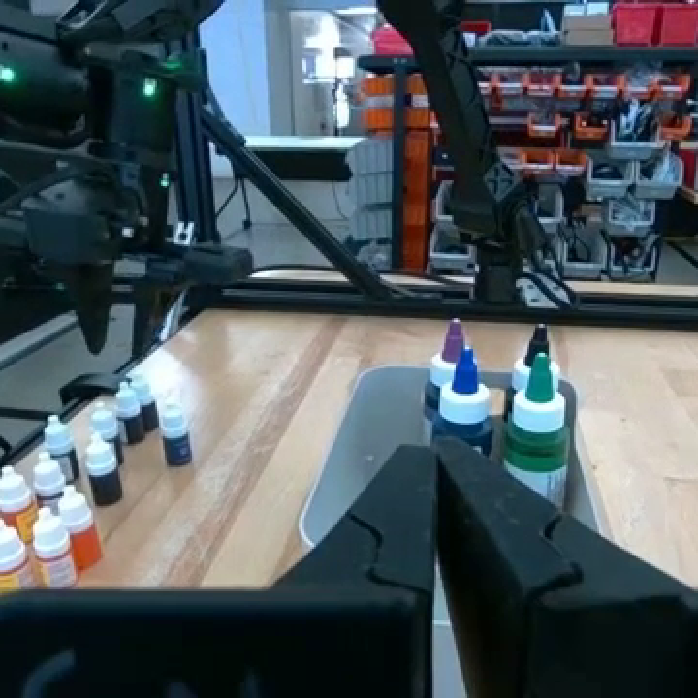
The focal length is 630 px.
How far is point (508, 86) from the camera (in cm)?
213.4
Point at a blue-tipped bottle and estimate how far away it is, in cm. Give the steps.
Location: (466, 423)
Opposite edges: (441, 394), (489, 403)
Apparent span = sqrt((489 - 441)^2 + (403 - 394)^2) = 49 px
Actual span: about 2.6 cm
Depth = focal length * actual span / apparent span = 630 * 2.6 / 49 = 33.4 cm
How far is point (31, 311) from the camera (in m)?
2.906
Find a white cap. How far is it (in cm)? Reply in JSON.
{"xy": [61, 444], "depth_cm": 42.8}
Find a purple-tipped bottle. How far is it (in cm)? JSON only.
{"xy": [443, 361], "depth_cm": 38.1}
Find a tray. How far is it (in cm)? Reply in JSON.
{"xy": [382, 417], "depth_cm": 42.6}
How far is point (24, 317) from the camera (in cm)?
286.0
